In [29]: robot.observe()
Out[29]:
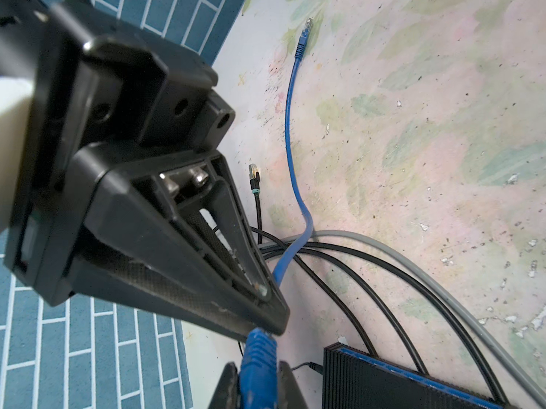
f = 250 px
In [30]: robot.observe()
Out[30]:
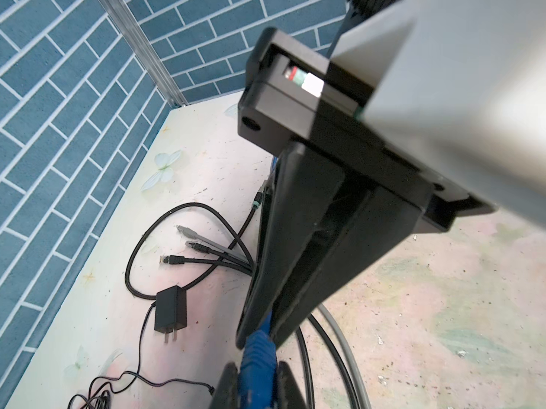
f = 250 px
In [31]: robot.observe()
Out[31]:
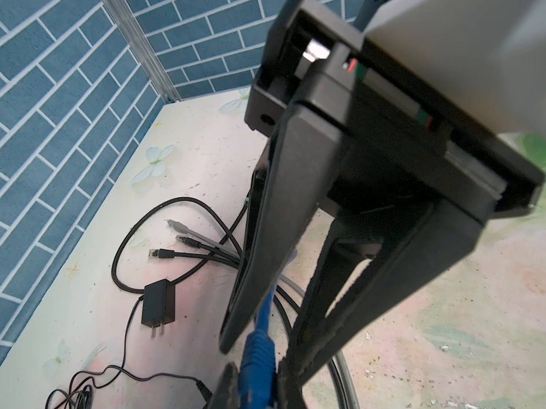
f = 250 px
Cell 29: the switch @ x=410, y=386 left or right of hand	right
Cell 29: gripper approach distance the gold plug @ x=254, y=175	32.1 centimeters
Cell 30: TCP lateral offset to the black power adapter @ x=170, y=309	left 10.8 centimeters
